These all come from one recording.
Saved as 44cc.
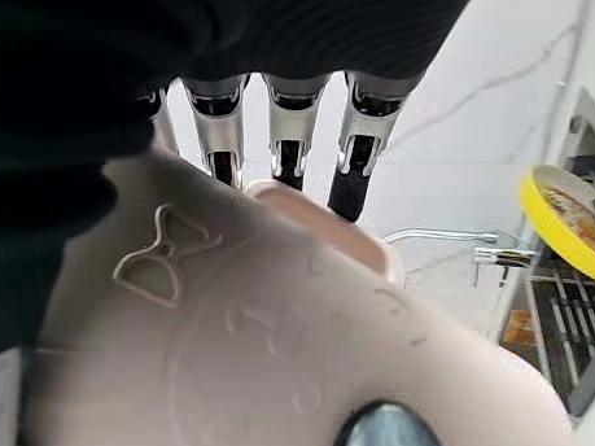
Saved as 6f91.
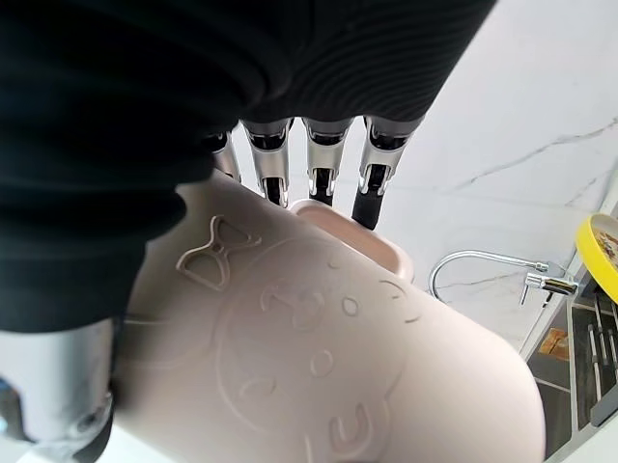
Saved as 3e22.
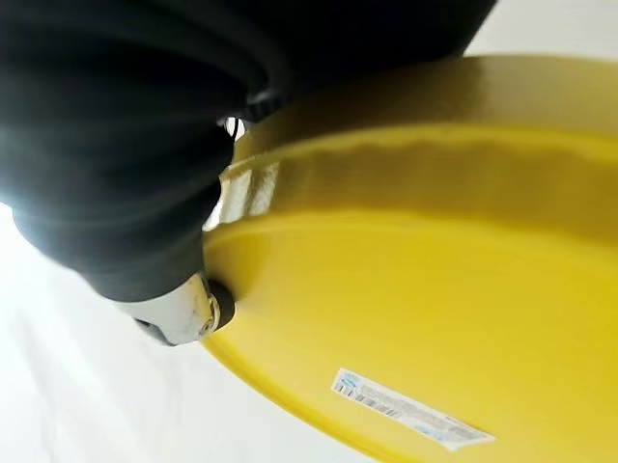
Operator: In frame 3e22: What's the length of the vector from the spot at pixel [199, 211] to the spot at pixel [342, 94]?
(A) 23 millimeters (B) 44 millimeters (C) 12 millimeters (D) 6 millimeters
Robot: (B)
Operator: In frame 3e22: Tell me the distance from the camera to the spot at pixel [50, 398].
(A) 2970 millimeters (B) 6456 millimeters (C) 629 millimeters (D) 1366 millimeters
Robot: (C)
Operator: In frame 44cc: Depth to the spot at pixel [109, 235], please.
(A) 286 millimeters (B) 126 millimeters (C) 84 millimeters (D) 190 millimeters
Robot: (C)
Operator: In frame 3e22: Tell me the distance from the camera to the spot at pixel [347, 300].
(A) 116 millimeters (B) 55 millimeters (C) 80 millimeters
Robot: (A)
